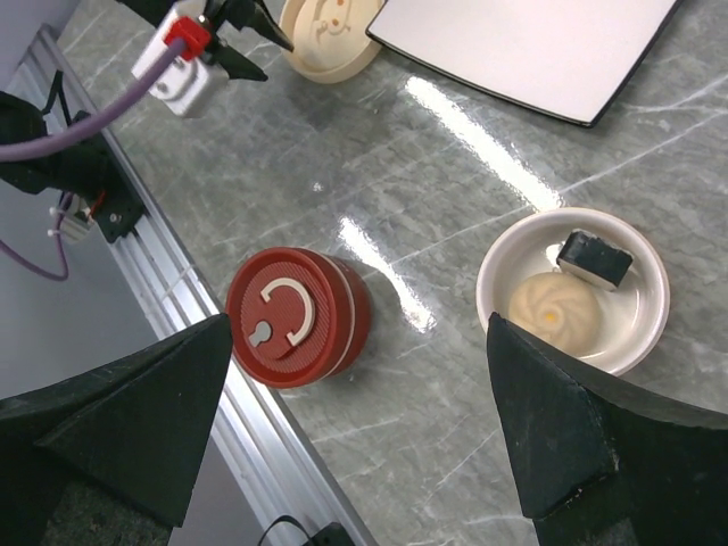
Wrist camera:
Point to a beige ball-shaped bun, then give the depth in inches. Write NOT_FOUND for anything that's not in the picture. column 552, row 309, 11.4 inches
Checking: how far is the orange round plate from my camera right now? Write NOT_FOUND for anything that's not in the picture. NOT_FOUND
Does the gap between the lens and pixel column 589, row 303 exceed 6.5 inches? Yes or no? Yes.
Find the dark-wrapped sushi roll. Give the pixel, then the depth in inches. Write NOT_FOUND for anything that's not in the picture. column 594, row 256, 10.9 inches
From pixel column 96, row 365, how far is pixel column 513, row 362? Pixel column 513, row 362 lies at a distance from pixel column 96, row 365 of about 23.3 inches.
